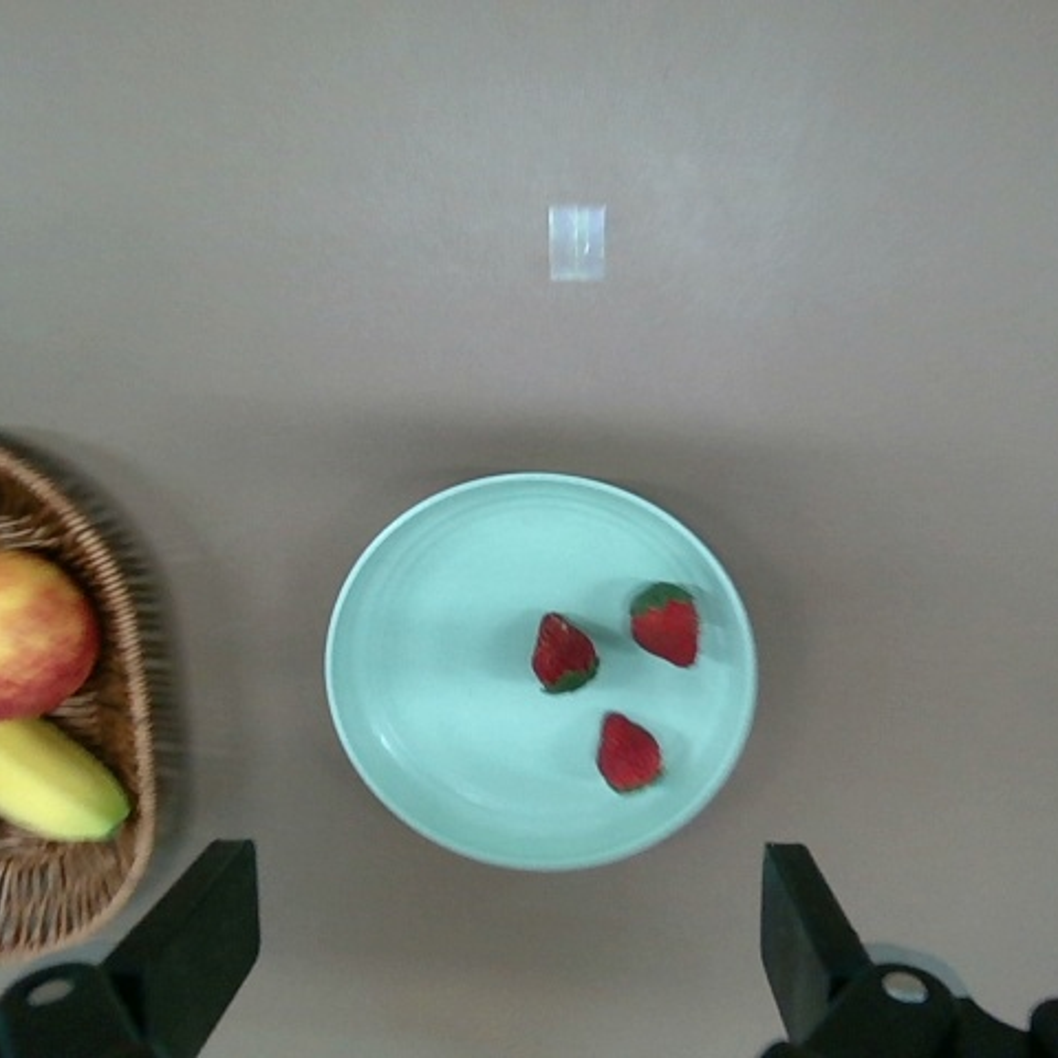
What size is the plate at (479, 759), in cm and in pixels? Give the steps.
True span ≈ 19.8 cm
Edge pixels: (325, 672), (754, 672)
Apparent span = 754 - 325 = 429 px
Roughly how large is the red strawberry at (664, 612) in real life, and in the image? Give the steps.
True span ≈ 3.4 cm
Edge pixels: (664, 583), (664, 657)
Apparent span = 657 - 583 = 74 px
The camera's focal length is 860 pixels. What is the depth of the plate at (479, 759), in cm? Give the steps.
Distance from the camera = focal length * true span / apparent span = 860 * 19.8 / 429 = 39.7 cm
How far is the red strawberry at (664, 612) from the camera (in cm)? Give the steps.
Distance from the camera = focal length * true span / apparent span = 860 * 3.4 / 74 = 39.5 cm
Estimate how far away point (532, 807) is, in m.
0.43
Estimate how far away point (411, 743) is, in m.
0.42
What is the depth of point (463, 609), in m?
0.41
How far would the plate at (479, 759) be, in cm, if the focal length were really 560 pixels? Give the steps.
Distance from the camera = focal length * true span / apparent span = 560 * 19.8 / 429 = 25.8 cm
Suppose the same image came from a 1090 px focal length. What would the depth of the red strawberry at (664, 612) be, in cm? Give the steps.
Distance from the camera = focal length * true span / apparent span = 1090 * 3.4 / 74 = 50.1 cm
